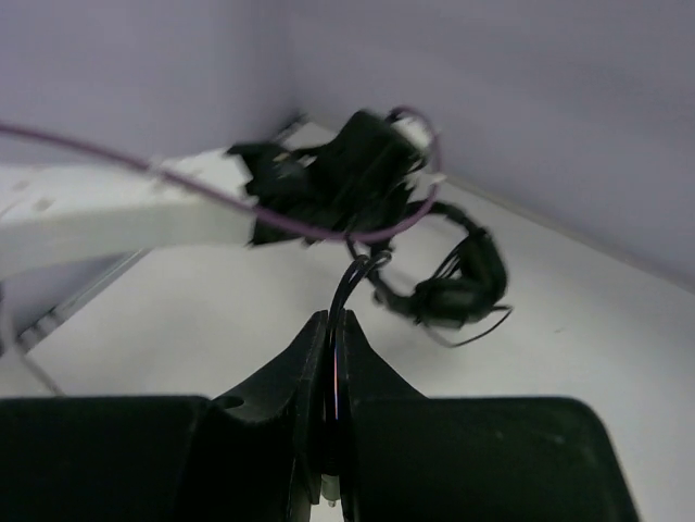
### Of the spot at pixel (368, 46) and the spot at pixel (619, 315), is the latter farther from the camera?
No

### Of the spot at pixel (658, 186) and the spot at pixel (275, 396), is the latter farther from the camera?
No

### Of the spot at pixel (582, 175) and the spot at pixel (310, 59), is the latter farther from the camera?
Yes

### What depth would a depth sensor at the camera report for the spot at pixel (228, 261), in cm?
74.4

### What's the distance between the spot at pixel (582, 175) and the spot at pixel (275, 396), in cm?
75.9

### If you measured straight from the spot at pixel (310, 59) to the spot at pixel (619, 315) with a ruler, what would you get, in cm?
76.2

